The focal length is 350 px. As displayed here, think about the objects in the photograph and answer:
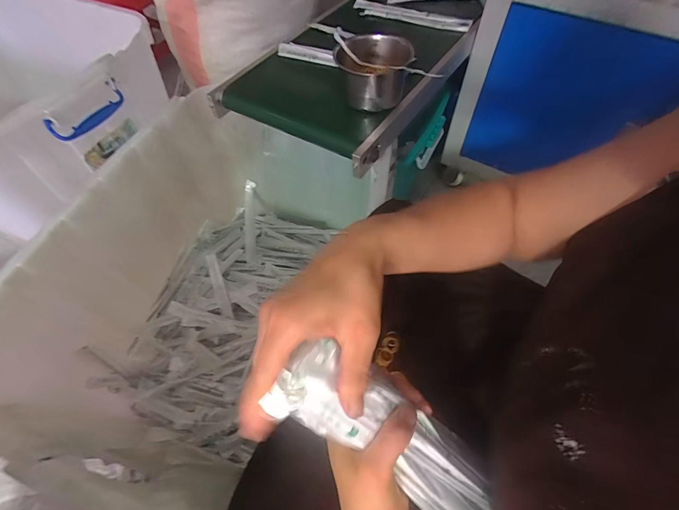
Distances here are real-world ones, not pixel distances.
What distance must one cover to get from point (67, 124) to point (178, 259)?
1.147 ft

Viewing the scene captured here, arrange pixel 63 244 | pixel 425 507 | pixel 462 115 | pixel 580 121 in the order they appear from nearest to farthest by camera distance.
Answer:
1. pixel 425 507
2. pixel 63 244
3. pixel 580 121
4. pixel 462 115

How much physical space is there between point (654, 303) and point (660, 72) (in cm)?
74.7

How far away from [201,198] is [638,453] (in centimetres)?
88.5

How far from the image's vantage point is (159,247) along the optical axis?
0.790m

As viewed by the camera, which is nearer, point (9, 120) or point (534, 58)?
point (9, 120)

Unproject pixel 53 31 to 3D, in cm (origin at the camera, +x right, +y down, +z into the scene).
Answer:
(-82.9, -64.6, 100.9)

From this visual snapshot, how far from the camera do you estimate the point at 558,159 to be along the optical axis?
0.902m

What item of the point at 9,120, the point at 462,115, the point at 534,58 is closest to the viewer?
the point at 9,120

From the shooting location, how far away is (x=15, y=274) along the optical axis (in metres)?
0.513

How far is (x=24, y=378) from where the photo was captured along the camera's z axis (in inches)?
21.53

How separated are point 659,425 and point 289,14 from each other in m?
1.098

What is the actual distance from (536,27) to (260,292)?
783 millimetres

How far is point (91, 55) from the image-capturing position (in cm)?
104.0

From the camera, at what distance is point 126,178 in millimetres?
661

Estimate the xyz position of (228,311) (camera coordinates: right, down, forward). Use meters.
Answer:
(-0.246, 0.125, 0.769)

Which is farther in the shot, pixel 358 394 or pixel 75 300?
pixel 75 300

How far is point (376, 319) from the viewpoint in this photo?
0.216m

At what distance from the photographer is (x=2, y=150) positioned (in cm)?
64.0

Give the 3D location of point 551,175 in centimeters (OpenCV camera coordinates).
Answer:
(17.5, -6.6, 28.8)

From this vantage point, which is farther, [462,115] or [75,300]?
[462,115]

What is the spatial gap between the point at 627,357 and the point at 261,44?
3.658ft

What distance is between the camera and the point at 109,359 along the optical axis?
2.252 feet
